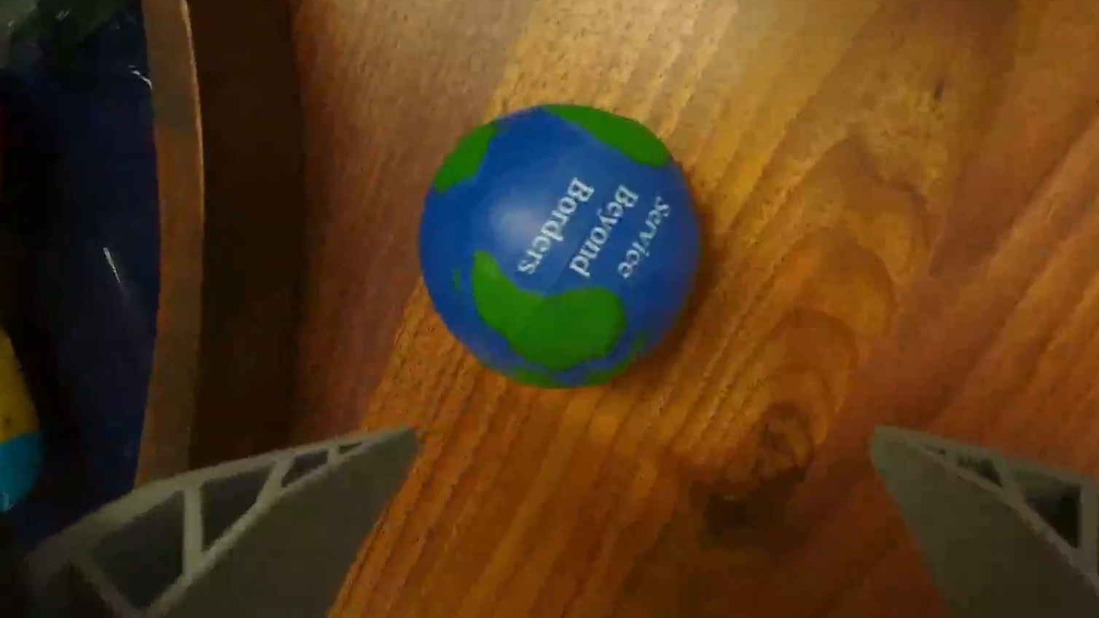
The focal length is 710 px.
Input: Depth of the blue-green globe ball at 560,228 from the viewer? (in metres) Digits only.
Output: 0.136
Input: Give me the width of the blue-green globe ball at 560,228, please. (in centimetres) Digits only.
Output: 6.0
